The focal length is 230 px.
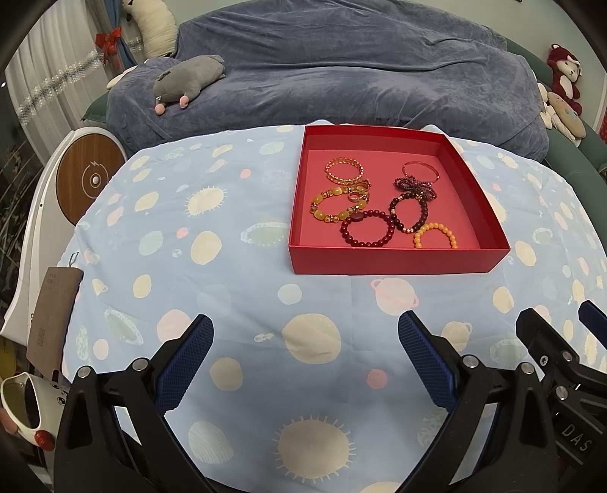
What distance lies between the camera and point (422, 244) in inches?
9.88

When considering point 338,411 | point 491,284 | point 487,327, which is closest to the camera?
point 338,411

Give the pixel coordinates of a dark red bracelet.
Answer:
[367, 228]

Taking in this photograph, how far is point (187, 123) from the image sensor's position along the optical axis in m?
0.804

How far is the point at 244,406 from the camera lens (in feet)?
0.551

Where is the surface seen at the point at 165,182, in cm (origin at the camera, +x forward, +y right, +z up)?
(37.0, -25.8, 12.0)

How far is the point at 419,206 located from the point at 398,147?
0.131 meters

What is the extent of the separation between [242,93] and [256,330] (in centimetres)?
91.8

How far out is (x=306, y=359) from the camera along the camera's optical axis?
192 mm

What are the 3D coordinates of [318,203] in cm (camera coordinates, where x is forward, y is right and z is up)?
(29.7, 1.9, 5.5)

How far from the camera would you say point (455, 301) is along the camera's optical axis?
207mm

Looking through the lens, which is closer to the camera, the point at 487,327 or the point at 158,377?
the point at 158,377

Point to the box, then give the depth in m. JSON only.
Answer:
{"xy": [393, 262], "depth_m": 0.210}

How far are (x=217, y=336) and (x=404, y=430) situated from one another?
19.9 centimetres

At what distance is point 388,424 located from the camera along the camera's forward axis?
0.149 metres

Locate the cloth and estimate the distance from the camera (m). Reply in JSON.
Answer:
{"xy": [228, 266], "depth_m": 0.254}

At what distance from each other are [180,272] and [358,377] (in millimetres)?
228

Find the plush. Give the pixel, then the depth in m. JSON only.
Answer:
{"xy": [188, 81], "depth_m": 0.740}

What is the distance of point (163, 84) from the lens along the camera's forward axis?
0.704 meters

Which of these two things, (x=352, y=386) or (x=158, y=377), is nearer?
(x=158, y=377)

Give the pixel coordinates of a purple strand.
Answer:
(415,186)

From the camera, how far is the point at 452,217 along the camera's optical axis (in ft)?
0.888
